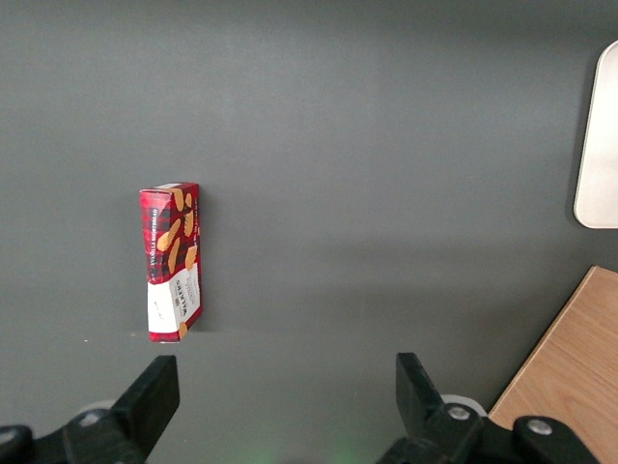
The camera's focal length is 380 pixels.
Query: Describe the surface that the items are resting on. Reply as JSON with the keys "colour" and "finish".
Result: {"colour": "grey", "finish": "plain and smooth"}
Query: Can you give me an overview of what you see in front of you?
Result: A small red and white box with pictures of almond-shaped biscuits or nuts lies on the left side of a plain grey surface. Part of a pale, round-cornered object shows at the upper right, and the corner of something wooden is at the lower right. Your two black gripper fingers reach in from the bottom, with nothing held between them.
Query: Compared with the spot at pixel (510, 249), is the red biscuit box located at (173, 260) closer to the camera?
Result: Yes.
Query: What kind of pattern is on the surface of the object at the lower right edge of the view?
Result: It has a light brown wood-grain pattern.
